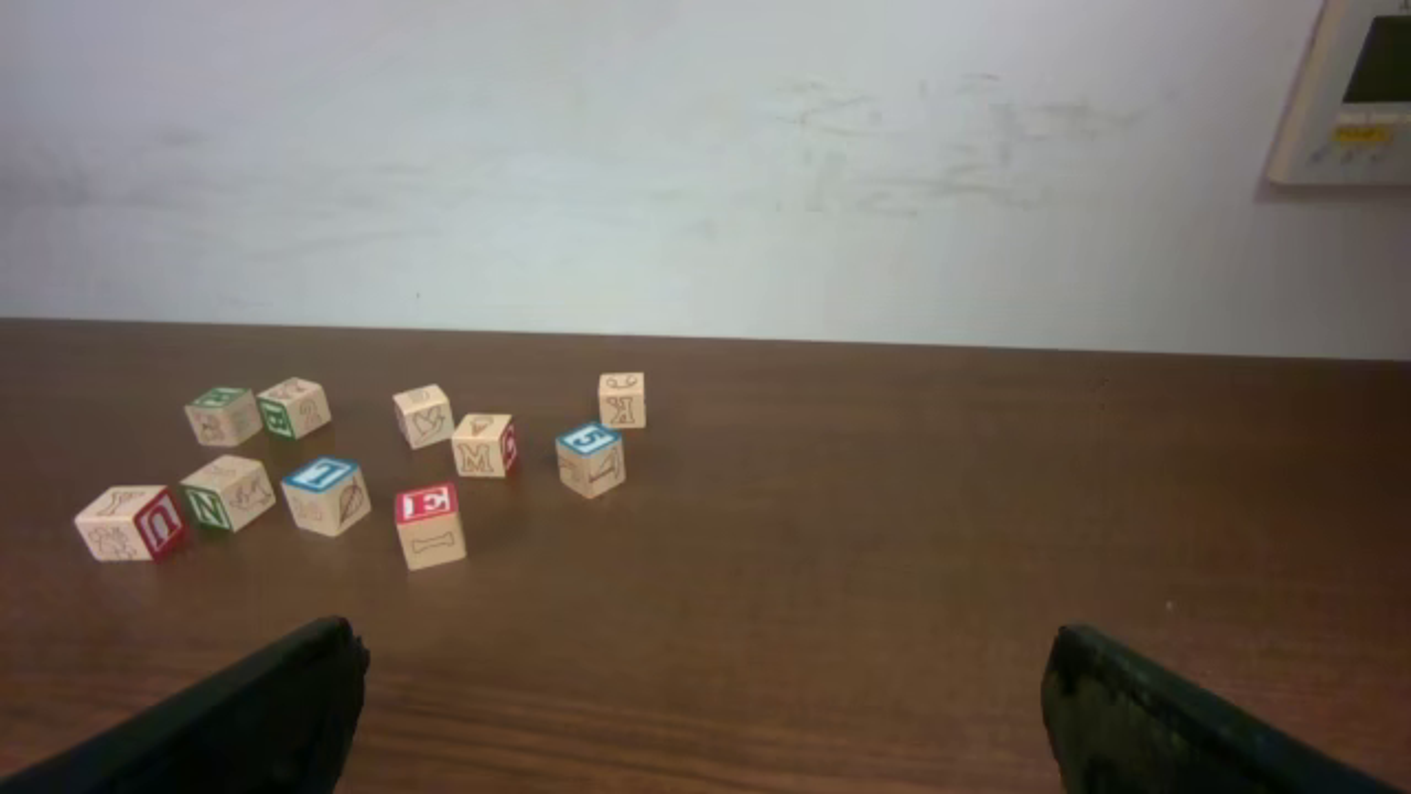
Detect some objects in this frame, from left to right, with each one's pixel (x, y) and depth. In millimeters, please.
wooden alphabet block: [126, 523], 372 mm
wooden alphabet block: [225, 415], 481 mm
wooden alphabet block: [228, 492], 397 mm
wooden alphabet block: [294, 409], 487 mm
wooden alphabet block: [325, 497], 390 mm
wooden alphabet block: [424, 415], 476 mm
wooden alphabet block: [428, 528], 369 mm
wooden alphabet block: [483, 446], 438 mm
wooden alphabet block: [589, 457], 418 mm
wooden alphabet block: [622, 404], 492 mm
white wall thermostat: [1348, 122], 493 mm

